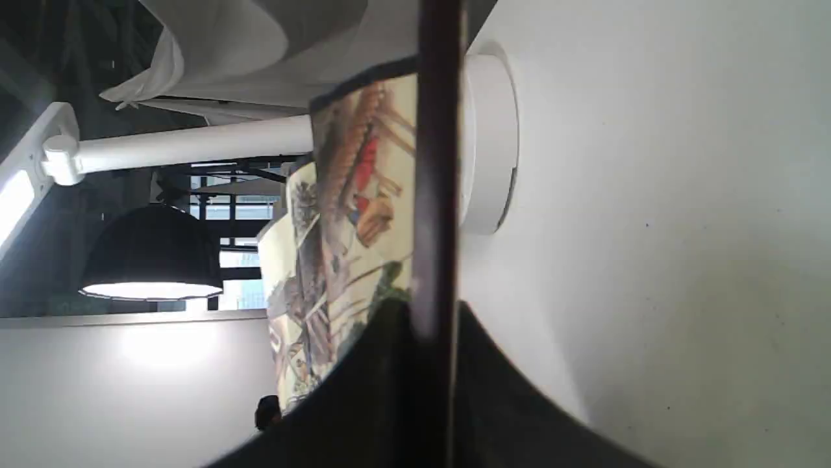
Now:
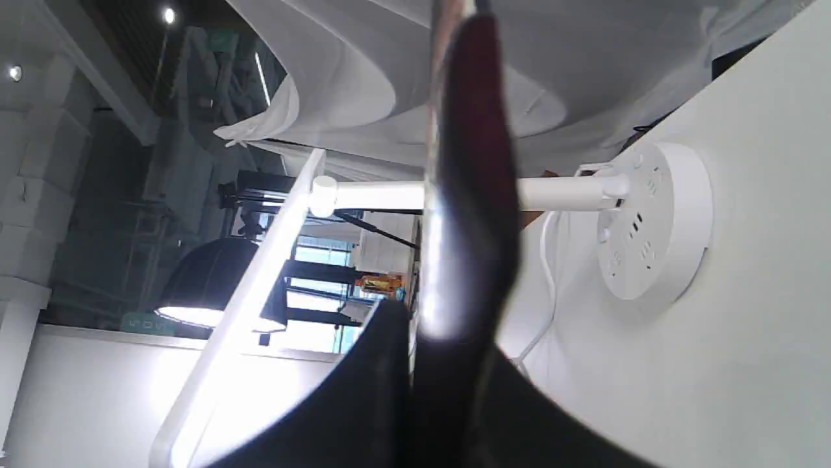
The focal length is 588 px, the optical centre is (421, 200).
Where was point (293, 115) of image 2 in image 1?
[180, 68]
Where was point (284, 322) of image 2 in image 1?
[218, 284]
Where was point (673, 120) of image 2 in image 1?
[487, 28]
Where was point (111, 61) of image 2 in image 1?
out of view
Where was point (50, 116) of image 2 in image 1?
out of view
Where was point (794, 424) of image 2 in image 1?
[585, 359]
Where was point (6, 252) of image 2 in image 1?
out of view
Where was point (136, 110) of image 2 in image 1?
[28, 80]
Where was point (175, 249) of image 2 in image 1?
[99, 223]
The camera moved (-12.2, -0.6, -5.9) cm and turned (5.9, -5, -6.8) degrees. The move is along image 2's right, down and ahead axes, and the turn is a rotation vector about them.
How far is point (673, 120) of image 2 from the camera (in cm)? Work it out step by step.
Same point in image 1: (487, 28)
Lens distortion: small
Corrected for the turn = (487, 28) rotated by (-5.9, 5, 6.8) degrees = (554, 102)
Disparity in x = 554 - 673 = -119 px
Pixels from centre = 554 - 421 = 133 px
Depth = (focal length × move right - pixels from centre × move ahead) / disparity = (588 × (-12.2) - 133 × (-5.9)) / (-119) = (-7173.6 - (-784.7)) / (-119) = -6388.9 / (-119) = 53.7 cm
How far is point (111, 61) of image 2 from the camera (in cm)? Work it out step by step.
Same point in image 1: out of view, so can't triangulate
Depth ≈ 418.6 cm
